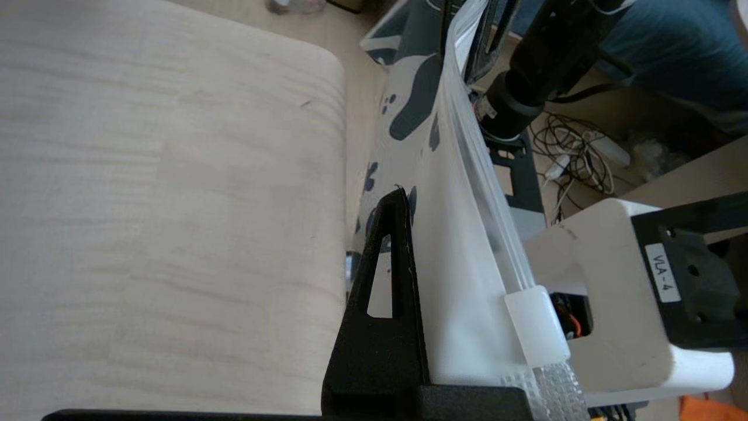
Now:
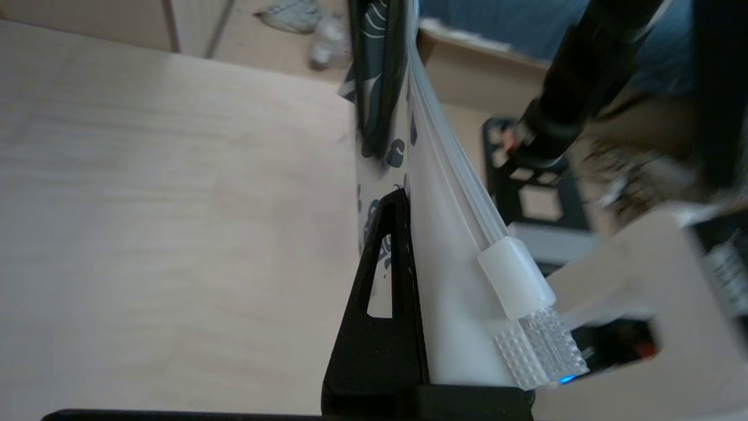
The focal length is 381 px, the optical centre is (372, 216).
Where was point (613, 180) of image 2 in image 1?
[561, 155]
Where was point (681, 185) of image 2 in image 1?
[619, 164]
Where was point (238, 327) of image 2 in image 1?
[193, 306]
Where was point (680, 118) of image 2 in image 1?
[626, 100]
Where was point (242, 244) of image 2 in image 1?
[196, 216]
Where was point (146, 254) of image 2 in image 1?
[86, 225]
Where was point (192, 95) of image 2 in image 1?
[137, 40]
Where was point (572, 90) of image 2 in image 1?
[539, 68]
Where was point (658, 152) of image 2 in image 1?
[603, 131]
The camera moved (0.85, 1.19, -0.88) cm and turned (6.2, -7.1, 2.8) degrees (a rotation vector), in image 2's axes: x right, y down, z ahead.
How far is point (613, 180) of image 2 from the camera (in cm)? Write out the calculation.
Same point in image 1: (561, 155)
Lens distortion: small
With the camera's turn undone = (561, 155) rotated by (-6.2, 7.1, -2.8) degrees = (618, 183)
Disparity in x = 618 - 613 = 5 px, too small to triangulate
Depth: about 150.9 cm
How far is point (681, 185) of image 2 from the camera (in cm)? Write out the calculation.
Same point in image 1: (619, 164)
Lens distortion: small
With the camera's turn undone = (619, 164) rotated by (-6.2, 7.1, -2.8) degrees = (687, 188)
Disparity in x = 687 - 681 = 6 px, too small to triangulate
Depth: about 159.2 cm
